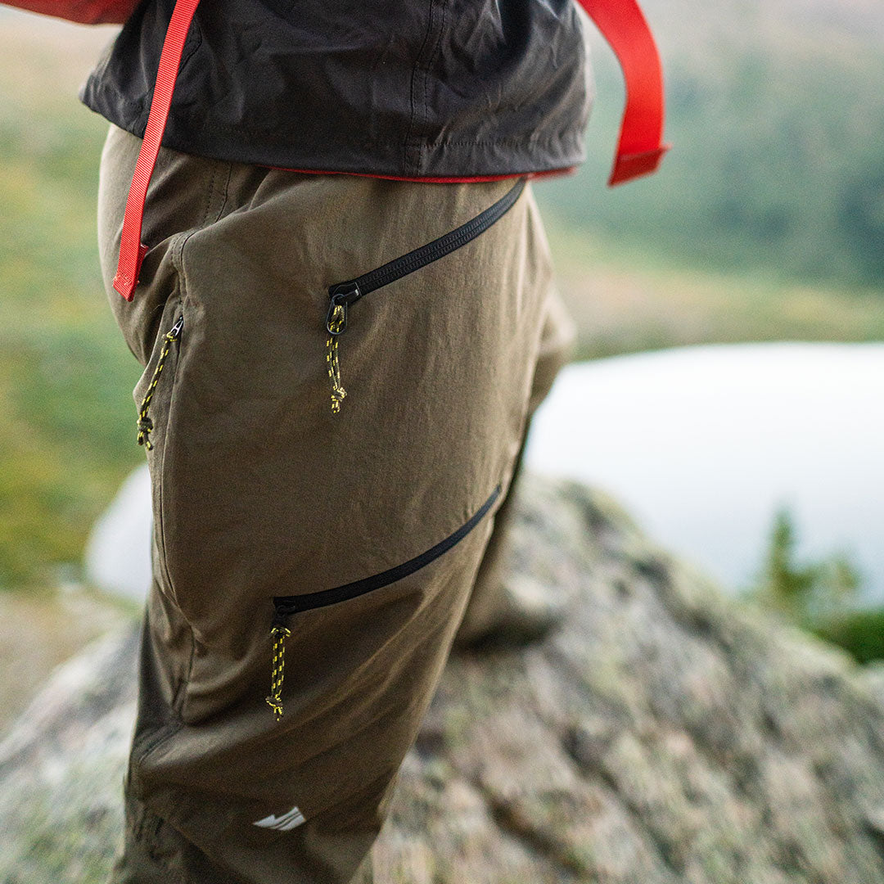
**Question:** Is the red strap end @ (637, 165) or is the cargo pocket zipper @ (351, 593) the farther one from the camera?
**Answer:** the red strap end

**Question:** how far is the cargo pocket zipper @ (351, 593) from the red strap end @ (637, 165) in real life
Give it in millimetres.
**Answer:** 360 millimetres

**Question:** So how long's the white logo on pant leg in millimetres?
**Answer:** 32 millimetres

**Question:** Looking at this photo, what's the depth of the white logo on pant leg in millimetres?
**Answer:** 827 millimetres

**Question:** I need the length of the cargo pocket zipper @ (351, 593). Give it in millimetres.
**Answer:** 162 millimetres

